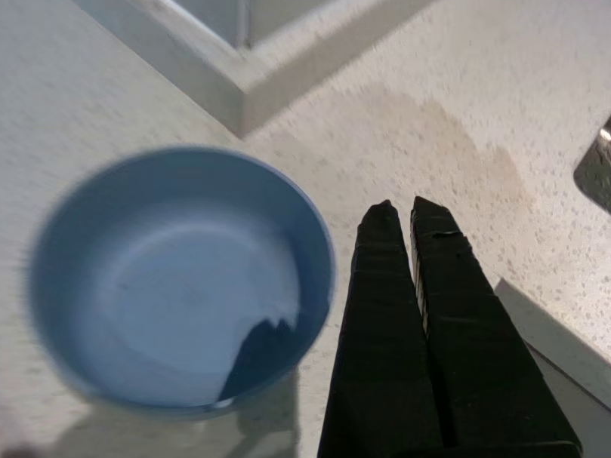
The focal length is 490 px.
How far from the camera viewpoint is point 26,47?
0.316 meters

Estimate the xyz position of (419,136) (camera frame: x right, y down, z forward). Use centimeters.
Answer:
(8.1, -6.5, 34.1)

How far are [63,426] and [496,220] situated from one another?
0.269 m

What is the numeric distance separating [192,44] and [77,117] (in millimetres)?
81

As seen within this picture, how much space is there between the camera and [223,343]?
9.50 inches

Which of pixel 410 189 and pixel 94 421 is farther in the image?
pixel 410 189

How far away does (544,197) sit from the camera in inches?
13.30

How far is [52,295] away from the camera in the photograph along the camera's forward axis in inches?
8.54

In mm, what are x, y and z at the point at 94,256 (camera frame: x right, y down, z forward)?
(-97, 13, 243)

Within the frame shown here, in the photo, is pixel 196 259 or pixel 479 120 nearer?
pixel 196 259

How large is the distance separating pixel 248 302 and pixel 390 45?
23.2cm

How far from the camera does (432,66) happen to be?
0.375m

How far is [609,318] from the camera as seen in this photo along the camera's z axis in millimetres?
303

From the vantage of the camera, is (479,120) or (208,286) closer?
(208,286)

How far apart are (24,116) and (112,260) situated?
10.8 centimetres

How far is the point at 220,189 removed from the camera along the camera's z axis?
256 millimetres

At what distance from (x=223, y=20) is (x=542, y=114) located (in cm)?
26.1

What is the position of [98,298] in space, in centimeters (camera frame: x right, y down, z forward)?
(-9.4, 3.2, 24.1)

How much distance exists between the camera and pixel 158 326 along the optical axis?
0.242 m

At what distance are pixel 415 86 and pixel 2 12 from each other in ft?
0.875

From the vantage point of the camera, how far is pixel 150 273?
252 mm
